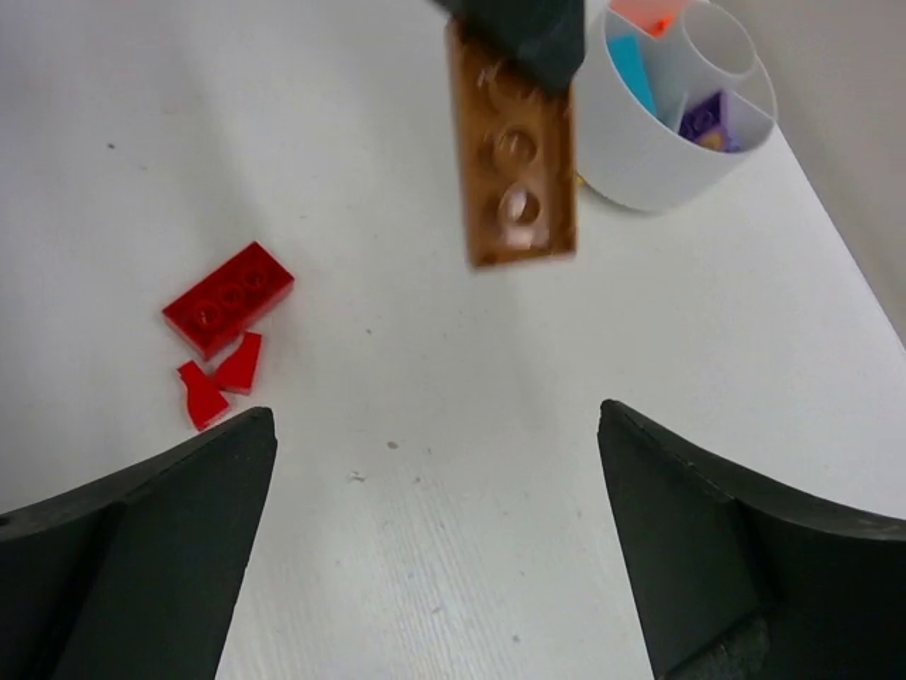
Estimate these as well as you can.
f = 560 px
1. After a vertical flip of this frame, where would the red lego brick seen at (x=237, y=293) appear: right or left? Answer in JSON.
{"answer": "left"}
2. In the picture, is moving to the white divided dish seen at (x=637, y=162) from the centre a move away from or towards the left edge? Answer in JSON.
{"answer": "away from"}
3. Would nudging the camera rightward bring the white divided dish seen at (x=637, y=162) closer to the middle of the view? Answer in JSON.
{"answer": "yes"}
